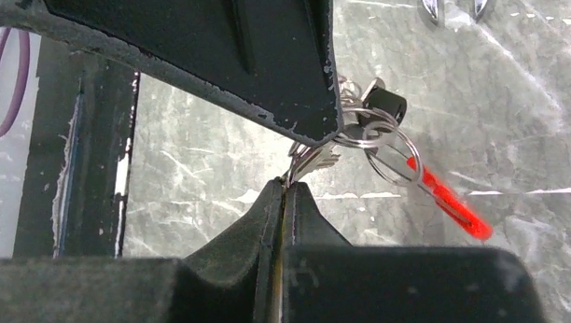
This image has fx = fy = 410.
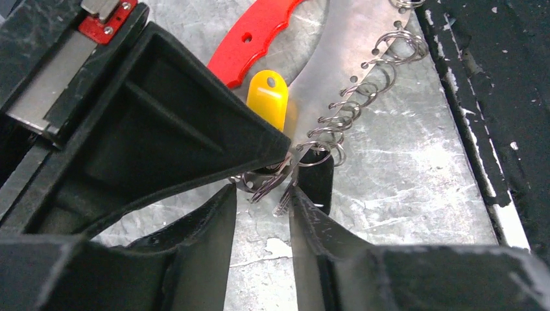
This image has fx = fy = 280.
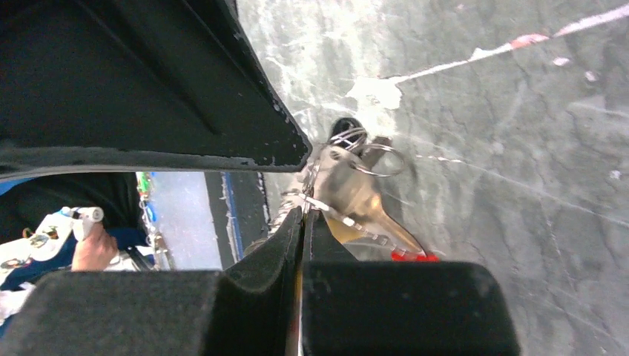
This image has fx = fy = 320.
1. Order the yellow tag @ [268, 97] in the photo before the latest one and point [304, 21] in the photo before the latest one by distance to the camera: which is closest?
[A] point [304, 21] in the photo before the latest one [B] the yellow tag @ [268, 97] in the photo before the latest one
[B] the yellow tag @ [268, 97] in the photo before the latest one
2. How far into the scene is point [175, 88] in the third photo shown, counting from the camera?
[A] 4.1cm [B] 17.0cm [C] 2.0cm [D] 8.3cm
[D] 8.3cm
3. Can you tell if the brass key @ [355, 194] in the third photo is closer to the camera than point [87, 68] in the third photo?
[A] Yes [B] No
[B] No
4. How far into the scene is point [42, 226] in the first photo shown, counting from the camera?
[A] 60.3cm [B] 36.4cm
[B] 36.4cm
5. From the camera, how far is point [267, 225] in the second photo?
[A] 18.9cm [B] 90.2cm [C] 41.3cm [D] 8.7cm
[A] 18.9cm
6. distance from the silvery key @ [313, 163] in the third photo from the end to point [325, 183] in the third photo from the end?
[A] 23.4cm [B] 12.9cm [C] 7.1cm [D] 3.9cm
[B] 12.9cm
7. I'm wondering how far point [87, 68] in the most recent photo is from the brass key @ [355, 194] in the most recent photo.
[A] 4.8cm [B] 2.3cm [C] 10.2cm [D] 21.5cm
[C] 10.2cm
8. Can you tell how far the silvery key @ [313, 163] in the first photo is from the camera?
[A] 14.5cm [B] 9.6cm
[A] 14.5cm
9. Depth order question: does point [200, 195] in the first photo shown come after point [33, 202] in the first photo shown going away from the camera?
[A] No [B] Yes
[A] No
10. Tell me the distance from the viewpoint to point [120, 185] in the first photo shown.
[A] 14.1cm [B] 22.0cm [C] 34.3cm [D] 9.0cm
[C] 34.3cm
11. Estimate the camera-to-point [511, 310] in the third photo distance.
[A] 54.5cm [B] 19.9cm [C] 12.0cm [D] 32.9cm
[C] 12.0cm
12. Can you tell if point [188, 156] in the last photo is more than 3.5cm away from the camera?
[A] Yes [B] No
[A] Yes
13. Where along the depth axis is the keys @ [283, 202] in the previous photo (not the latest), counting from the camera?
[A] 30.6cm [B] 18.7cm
[B] 18.7cm
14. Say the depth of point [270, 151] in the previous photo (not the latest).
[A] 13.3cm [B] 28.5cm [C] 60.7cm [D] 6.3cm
[A] 13.3cm
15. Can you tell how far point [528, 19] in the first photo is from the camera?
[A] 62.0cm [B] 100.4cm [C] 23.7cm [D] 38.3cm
[C] 23.7cm
